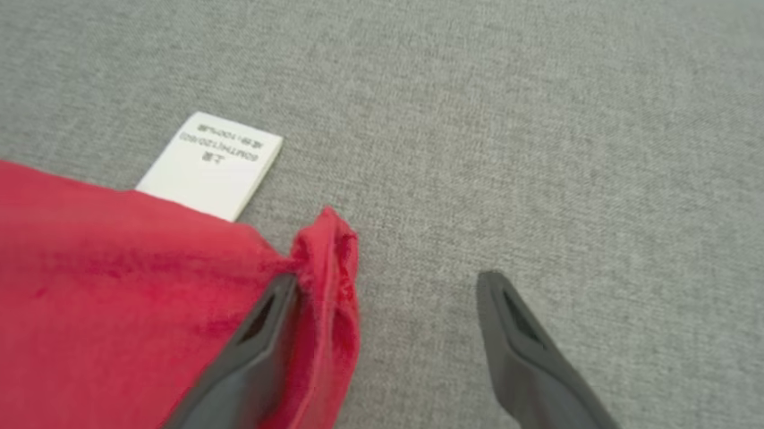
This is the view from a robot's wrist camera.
<question>If the garment @ x=27, y=298 were pushed sideways toward the image's nearest edge, would it go right or left?</question>
<answer>Left.</answer>
<question>Which way must the camera pan, left or right, for the garment @ x=27, y=298 to arrive at the middle of the frame?</question>
<answer>Left.</answer>
